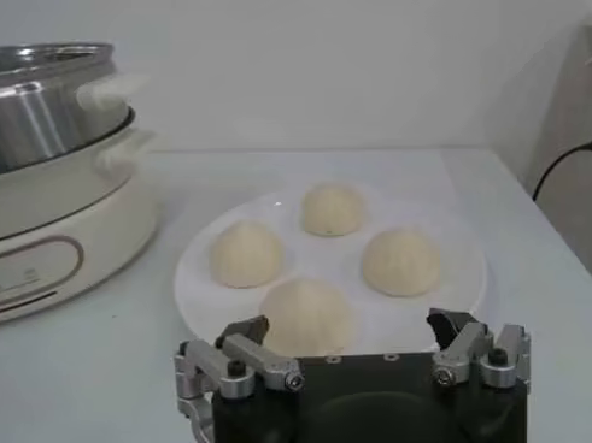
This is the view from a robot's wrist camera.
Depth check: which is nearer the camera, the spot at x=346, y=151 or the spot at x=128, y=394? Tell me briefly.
The spot at x=128, y=394 is nearer the lens.

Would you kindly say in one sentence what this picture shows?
The picture shows a robot gripper in front of a white plate holding four pale, dome-shaped pieces that look like buns, with a cream and metal appliance beside it.

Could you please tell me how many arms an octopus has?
An octopus has eight arms.

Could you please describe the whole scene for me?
Four pale, rounded buns or dough-like pieces sit on a white plate in front of a plain, light-coloured wall. To the left is a cream-coloured appliance with a metal section on top, and a dark cable is visible on the right. The black and silver jaws of a gripper reach in from the bottom edge.

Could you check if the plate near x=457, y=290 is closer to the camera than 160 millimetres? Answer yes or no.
no

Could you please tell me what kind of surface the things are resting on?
They are resting on a smooth, white tabletop or counter.

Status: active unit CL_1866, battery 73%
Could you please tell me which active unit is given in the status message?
The active unit is CL_1866.

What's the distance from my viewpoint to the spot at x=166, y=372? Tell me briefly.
The camera is 334 millimetres from the spot at x=166, y=372.

